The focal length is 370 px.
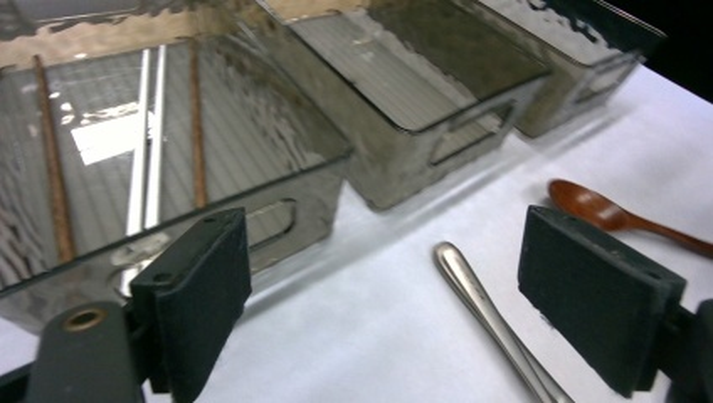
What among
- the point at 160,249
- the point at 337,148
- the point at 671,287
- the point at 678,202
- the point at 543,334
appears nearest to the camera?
the point at 671,287

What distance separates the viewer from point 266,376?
18.2 centimetres

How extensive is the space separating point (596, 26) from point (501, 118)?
0.662 feet

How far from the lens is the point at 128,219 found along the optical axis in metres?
0.217

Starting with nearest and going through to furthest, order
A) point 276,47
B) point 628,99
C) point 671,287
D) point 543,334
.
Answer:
point 671,287, point 543,334, point 276,47, point 628,99

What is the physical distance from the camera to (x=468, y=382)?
196 mm

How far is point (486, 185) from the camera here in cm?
29.0

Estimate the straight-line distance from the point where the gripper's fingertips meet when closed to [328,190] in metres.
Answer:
0.084

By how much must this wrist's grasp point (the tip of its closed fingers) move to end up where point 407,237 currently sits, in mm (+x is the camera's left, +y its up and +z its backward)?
(-25, -17, -134)

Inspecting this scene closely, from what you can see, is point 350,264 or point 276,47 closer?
point 350,264

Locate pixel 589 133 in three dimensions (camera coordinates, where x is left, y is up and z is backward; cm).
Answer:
(-22.9, 6.7, -35.6)

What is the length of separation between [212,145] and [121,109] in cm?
7.8

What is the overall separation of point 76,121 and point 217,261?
26.0 cm

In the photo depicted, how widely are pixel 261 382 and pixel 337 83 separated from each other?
0.558ft

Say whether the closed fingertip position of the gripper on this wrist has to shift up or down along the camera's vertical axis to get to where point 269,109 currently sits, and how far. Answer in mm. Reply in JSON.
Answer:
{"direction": "up", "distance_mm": 71}

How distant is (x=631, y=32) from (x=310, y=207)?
0.369 m

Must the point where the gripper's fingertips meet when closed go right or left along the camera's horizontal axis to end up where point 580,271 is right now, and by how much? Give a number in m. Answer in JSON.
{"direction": "right", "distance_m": 0.039}

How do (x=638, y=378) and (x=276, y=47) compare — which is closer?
(x=638, y=378)

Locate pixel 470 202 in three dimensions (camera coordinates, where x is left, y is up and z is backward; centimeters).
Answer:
(-8.6, 0.0, -27.6)

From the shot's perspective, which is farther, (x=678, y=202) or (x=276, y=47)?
(x=678, y=202)

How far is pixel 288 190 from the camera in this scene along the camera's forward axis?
17.0 cm

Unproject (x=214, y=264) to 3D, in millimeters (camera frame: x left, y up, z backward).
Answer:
(30, -13, -77)

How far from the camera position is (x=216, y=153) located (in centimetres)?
26.2

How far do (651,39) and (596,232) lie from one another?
37.3 cm

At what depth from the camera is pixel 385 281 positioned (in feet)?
0.738

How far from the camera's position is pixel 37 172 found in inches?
9.05

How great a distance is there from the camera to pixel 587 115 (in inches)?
14.79
